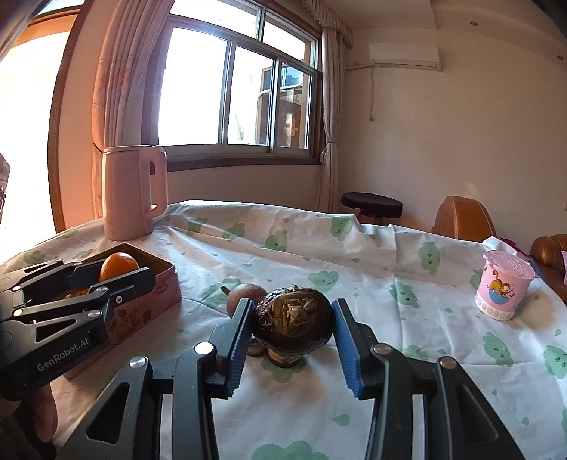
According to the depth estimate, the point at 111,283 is 11.1 centimeters from the camera.
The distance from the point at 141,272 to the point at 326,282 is 25.6 centimeters.
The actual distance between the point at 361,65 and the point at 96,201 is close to 278.6 centimeters.
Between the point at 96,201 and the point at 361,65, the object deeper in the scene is the point at 361,65.
